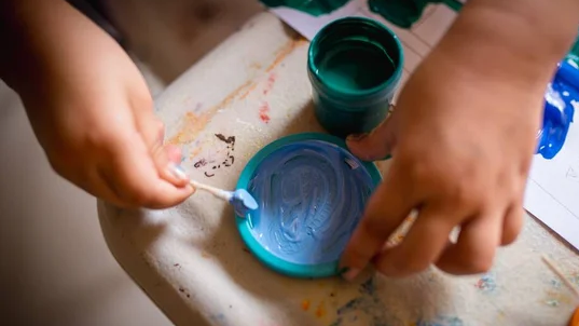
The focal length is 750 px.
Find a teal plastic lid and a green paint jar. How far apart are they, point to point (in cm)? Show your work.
Teal plastic lid: at (304, 203), depth ≈ 32.3 cm
Green paint jar: at (354, 75), depth ≈ 33.7 cm
Gap in the image plane ≈ 6.1 cm
Depth gap = 33.7 - 32.3 = 1.4 cm
Total distance = √(gap in the image plane² + depth gap²) = √(6.1² + 1.4²) = 6.3 cm
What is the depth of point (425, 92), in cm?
27.7
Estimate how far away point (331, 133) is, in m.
0.347
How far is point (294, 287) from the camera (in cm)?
31.6
